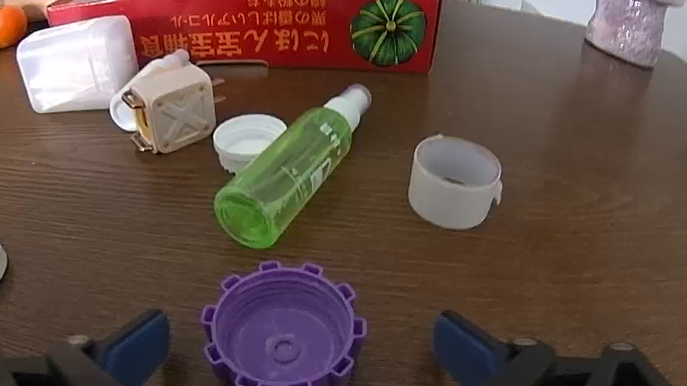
Q1. Which side of the cream plug adapter would you tap to send it toward the middle of the picture, left or right?
A1. left

Q2. If the purple toothed cap near [284, 341] were packed so it is in the same image column as the cream plug adapter, would that mean pushing it right?
A2. no

Q3. When a scanner sweeps this picture from top to bottom, does it reach the purple toothed cap near [284, 341] earlier than the cream plug adapter?
A3. no

